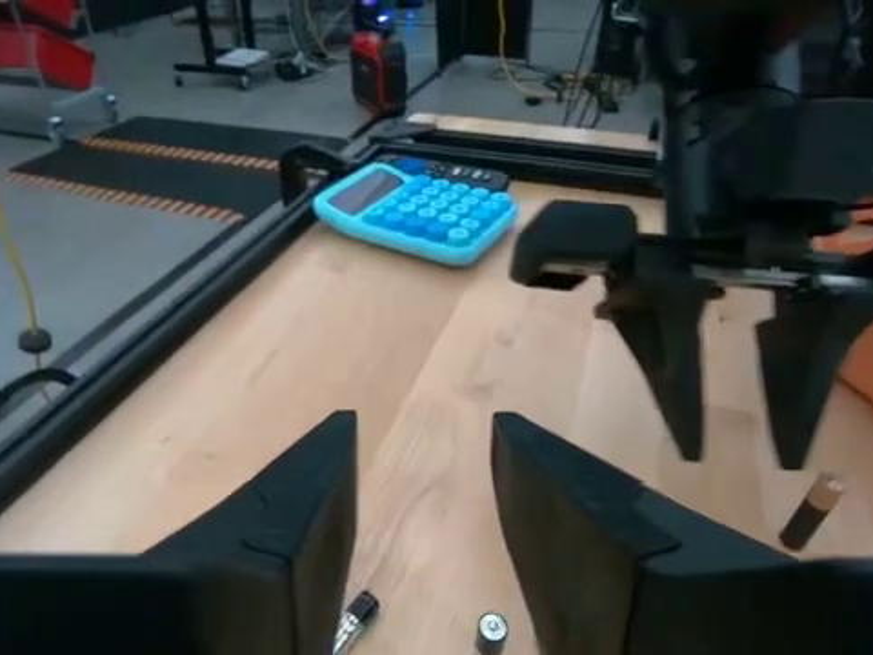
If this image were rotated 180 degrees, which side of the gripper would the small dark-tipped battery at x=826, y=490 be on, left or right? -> left
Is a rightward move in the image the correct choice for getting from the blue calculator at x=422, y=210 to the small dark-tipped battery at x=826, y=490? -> yes
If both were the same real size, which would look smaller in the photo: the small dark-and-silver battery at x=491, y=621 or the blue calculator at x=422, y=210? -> the blue calculator
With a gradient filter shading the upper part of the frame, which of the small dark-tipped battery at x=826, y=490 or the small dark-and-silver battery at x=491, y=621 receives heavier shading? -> the small dark-tipped battery
